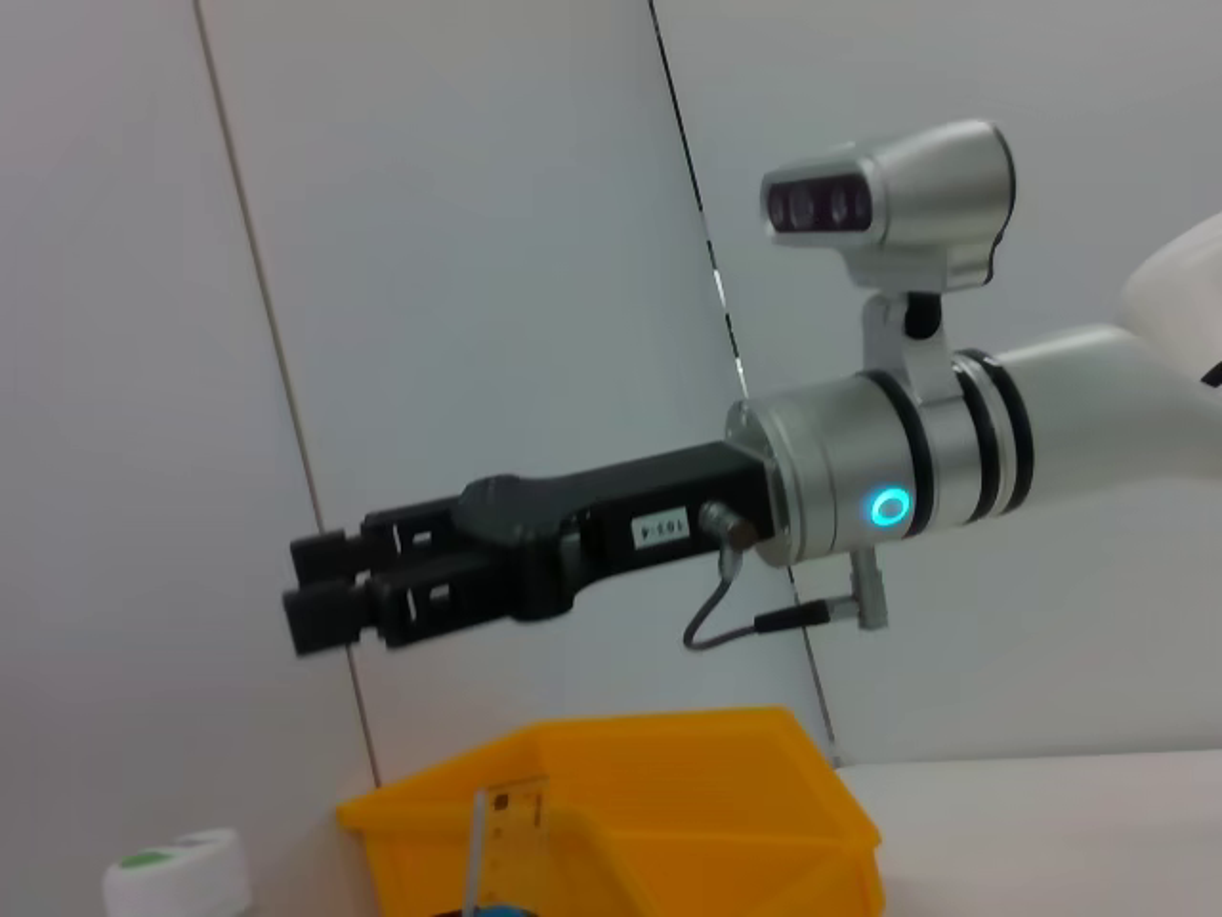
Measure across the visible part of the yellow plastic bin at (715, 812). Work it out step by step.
Actual span ≈ 25.1 cm
Opposite edges: (340, 812), (862, 812)
Span in pixels = 862 - 340 = 522 px
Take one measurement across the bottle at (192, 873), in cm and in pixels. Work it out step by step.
Actual span ≈ 3.2 cm
Opposite edges: (105, 873), (247, 873)
Span in pixels = 247 - 105 = 142 px
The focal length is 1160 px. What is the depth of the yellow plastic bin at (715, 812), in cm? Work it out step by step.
Depth = focal length · actual span / span in pixels = 1160 · 25.1 / 522 = 55.8 cm
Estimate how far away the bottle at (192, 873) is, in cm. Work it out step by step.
Depth = focal length · actual span / span in pixels = 1160 · 3.2 / 142 = 26.1 cm
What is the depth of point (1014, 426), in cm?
39.7
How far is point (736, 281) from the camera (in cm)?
90.0
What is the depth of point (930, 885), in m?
0.61
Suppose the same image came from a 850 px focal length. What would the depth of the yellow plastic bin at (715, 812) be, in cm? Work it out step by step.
Depth = focal length · actual span / span in pixels = 850 · 25.1 / 522 = 40.9 cm
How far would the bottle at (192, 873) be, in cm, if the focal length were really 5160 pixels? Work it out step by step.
Depth = focal length · actual span / span in pixels = 5160 · 3.2 / 142 = 116.3 cm
